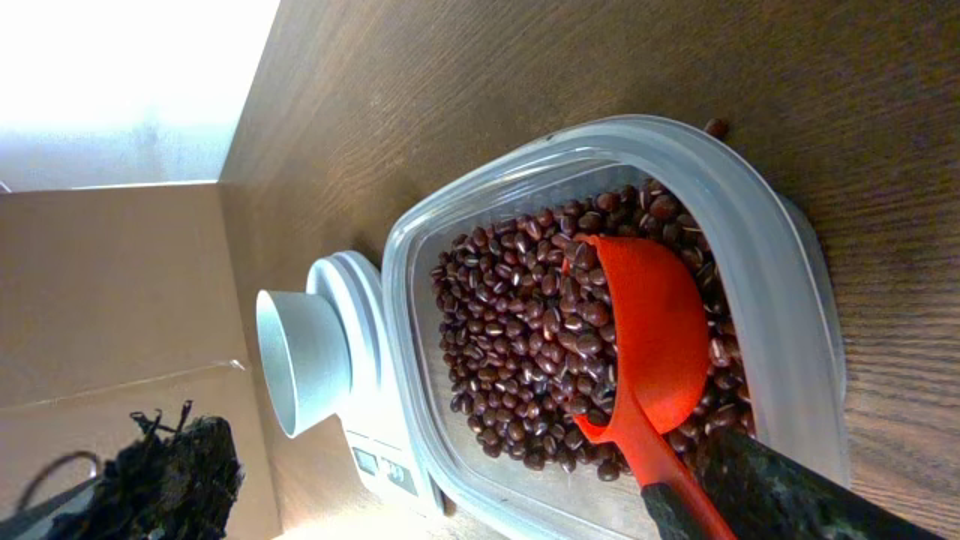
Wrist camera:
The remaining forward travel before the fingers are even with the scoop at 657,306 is 35 mm.
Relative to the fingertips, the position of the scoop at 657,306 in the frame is higher.
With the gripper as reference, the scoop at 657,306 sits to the right.
